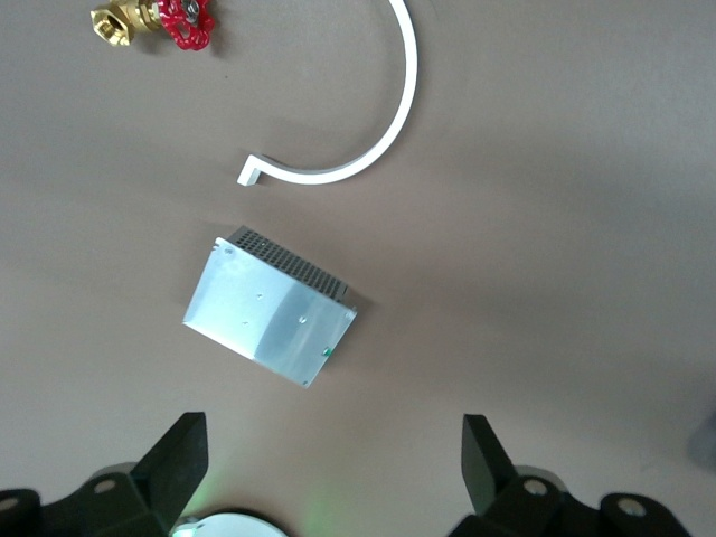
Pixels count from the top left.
**Question:** If only the right half of the picture were kept, would the red-handled brass valve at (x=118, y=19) be cropped out?
**Answer:** yes

**Question:** If a cloth were dragged sideways across the view toward the right, which would be the final one it met, the white curved bracket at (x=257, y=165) or the red-handled brass valve?
**Answer:** the white curved bracket

**Question:** Which direction, left or right, in the camera's frame, would you tell someone to slide the gripper so it sits level with the white curved bracket side to side?
**Answer:** left

